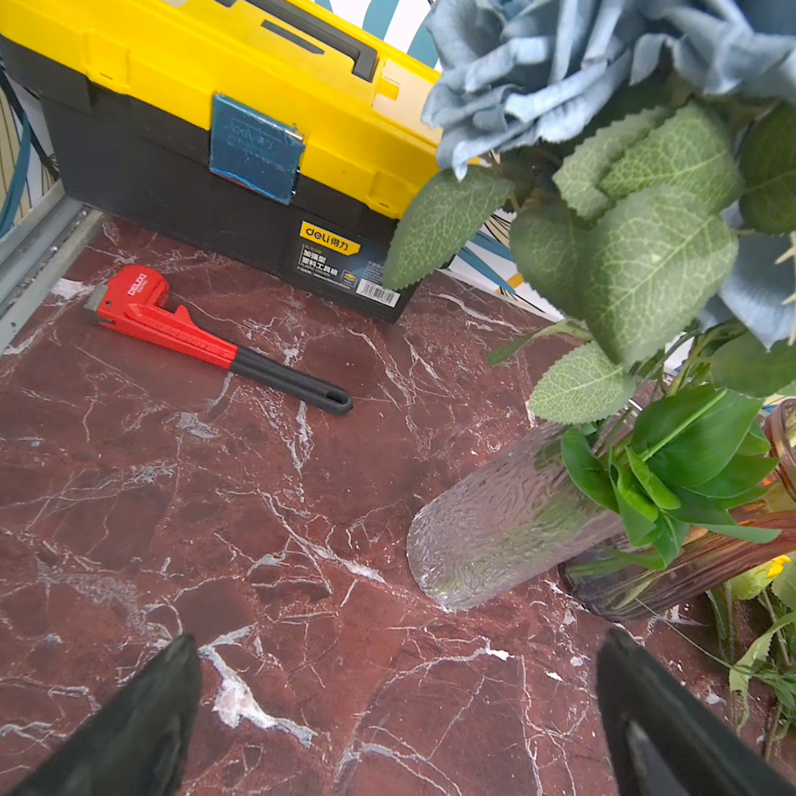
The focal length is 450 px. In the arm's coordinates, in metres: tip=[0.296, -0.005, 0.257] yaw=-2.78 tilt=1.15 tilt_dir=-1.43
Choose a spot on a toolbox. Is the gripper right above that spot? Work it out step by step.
Toolbox: pixel (235, 125)
Going straight down, the gripper lands at: (233, 710)
Error right in the image ~ -0.088 m
Error up in the image ~ 0.325 m
Image right, in the arm's axes = (cos(yaw), sin(yaw)) = (cos(-2.78), sin(-2.78)) = (-0.935, -0.354)
Image up, in the arm's axes = (-sin(yaw), cos(yaw)) = (0.354, -0.935)
Move = error right * image right + error up * image up = -0.088 * (-0.935, -0.354) + 0.325 * (0.354, -0.935) = (0.197, -0.273) m
Goal = tip + move = (0.296, -0.005) + (0.197, -0.273) = (0.493, -0.278) m
Length of the move = sqrt(0.197**2 + (-0.273)**2) = 0.337 m
Lined up (within 0.02 m)? 0.337 >= 0.02, so no
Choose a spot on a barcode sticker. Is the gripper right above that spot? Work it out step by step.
Barcode sticker: pixel (367, 288)
Going straight down, the gripper lands at: (233, 710)
Error right in the image ~ 0.055 m
Error up in the image ~ 0.329 m
Image right, in the arm's axes = (cos(yaw), sin(yaw)) = (cos(-2.78), sin(-2.78)) = (-0.935, -0.354)
Image up, in the arm's axes = (-sin(yaw), cos(yaw)) = (0.354, -0.935)
Move = error right * image right + error up * image up = 0.055 * (-0.935, -0.354) + 0.329 * (0.354, -0.935) = (0.065, -0.327) m
Goal = tip + move = (0.296, -0.005) + (0.065, -0.327) = (0.361, -0.332) m
Length of the move = sqrt(0.065**2 + (-0.327)**2) = 0.333 m
Lined up (within 0.02 m)? 0.333 >= 0.02, so no
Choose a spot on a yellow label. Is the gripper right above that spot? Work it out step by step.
Yellow label: pixel (310, 230)
Going straight down, the gripper lands at: (233, 710)
Error right in the image ~ -0.015 m, after correcting for the viewing angle (in raw pixels, the point is right of the landing spot)
Error up in the image ~ 0.334 m
Image right, in the arm's axes = (cos(yaw), sin(yaw)) = (cos(-2.78), sin(-2.78)) = (-0.935, -0.354)
Image up, in the arm's axes = (-sin(yaw), cos(yaw)) = (0.354, -0.935)
Move = error right * image right + error up * image up = -0.015 * (-0.935, -0.354) + 0.334 * (0.354, -0.935) = (0.132, -0.307) m
Goal = tip + move = (0.296, -0.005) + (0.132, -0.307) = (0.428, -0.312) m
Length of the move = sqrt(0.132**2 + (-0.307)**2) = 0.334 m
Lined up (within 0.02 m)? 0.334 >= 0.02, so no
